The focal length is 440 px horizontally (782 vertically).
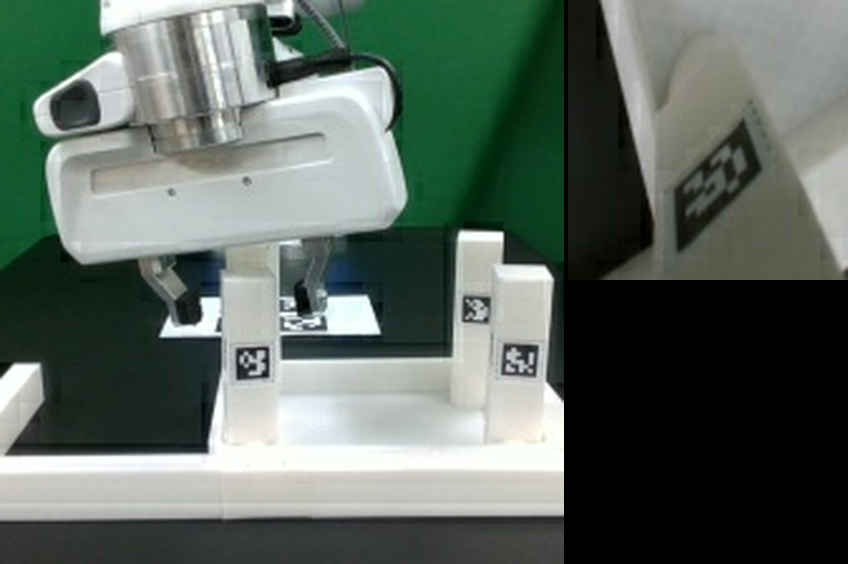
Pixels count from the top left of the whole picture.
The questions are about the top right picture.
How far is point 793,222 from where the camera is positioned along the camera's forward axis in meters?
0.080

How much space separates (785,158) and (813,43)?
9.0 centimetres

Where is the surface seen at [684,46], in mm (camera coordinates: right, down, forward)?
(-9, -21, 173)

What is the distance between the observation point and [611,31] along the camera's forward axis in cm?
14.2

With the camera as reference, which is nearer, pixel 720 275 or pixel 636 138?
pixel 720 275

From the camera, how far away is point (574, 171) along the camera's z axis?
0.180 metres

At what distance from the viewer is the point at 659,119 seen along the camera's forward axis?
0.505 ft

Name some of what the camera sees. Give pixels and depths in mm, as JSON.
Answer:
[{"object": "tagged leg", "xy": [720, 211], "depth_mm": 94}]

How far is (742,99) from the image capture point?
12.4 cm

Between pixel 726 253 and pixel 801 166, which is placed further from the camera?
pixel 801 166

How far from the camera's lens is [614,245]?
0.187 metres

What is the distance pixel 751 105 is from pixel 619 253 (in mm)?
90

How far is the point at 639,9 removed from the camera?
0.168 meters

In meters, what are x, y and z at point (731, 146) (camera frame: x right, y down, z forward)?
(0.006, 0.001, 0.109)

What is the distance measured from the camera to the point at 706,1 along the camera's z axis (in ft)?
0.559

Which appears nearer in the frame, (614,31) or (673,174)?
(673,174)

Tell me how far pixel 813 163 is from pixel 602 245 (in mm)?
88
